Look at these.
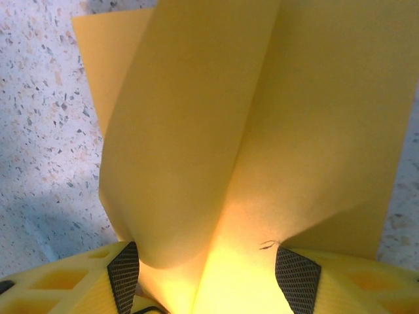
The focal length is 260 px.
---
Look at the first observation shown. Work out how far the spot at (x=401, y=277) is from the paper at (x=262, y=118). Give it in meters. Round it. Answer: 0.05 m
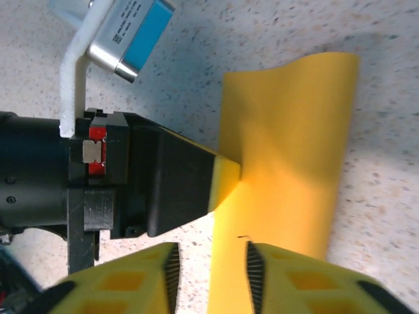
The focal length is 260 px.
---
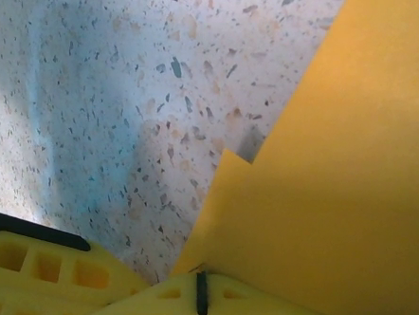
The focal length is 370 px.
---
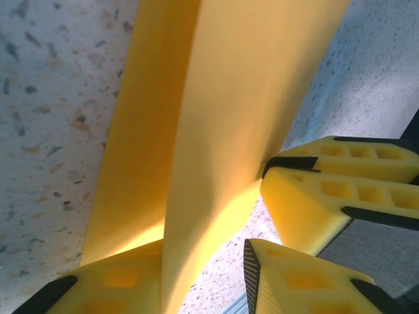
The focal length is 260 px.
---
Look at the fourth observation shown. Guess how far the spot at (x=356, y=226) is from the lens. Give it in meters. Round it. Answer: 0.08 m
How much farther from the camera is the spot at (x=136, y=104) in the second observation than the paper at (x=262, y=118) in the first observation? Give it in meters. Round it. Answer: 0.15 m
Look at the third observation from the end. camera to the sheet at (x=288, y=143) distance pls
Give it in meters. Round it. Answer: 0.15 m
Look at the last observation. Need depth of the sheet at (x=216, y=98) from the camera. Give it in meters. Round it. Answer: 0.08 m
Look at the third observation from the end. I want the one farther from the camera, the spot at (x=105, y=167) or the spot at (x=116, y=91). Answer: the spot at (x=116, y=91)
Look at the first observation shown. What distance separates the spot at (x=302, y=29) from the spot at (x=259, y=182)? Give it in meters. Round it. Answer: 0.04 m
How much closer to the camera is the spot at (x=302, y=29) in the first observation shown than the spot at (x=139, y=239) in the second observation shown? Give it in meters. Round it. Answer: 0.18 m
